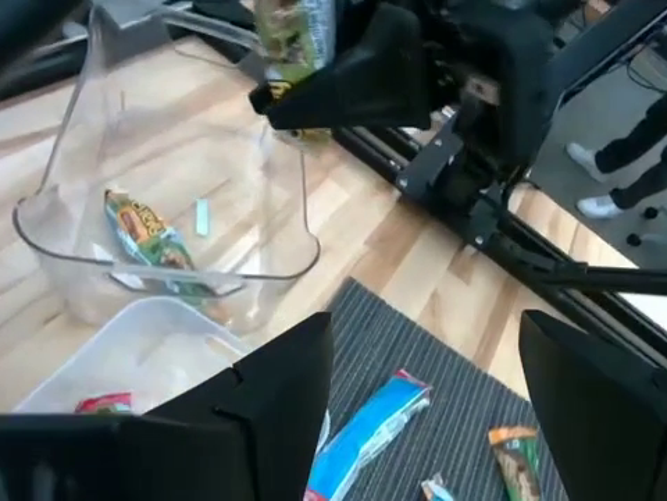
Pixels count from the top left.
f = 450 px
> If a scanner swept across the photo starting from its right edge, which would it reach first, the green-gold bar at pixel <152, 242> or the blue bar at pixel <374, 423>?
The blue bar.
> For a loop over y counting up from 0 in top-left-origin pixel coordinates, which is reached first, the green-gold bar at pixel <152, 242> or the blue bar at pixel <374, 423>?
The green-gold bar.
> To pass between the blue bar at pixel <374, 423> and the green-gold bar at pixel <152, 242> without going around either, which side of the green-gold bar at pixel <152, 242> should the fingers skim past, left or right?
Right.
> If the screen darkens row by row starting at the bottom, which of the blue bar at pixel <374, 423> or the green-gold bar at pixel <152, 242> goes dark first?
The blue bar.
